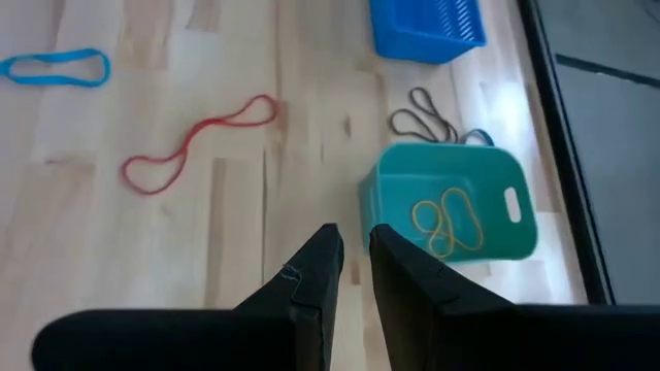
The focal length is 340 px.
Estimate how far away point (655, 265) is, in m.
1.597
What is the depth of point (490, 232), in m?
0.338
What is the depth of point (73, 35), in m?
0.284
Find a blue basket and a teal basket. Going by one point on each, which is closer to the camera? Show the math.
Blue basket: at (440, 19), depth ~ 40.9 cm
Teal basket: at (420, 169), depth ~ 33.1 cm
Compare the depths: 33.1 < 40.9
Closer: teal basket
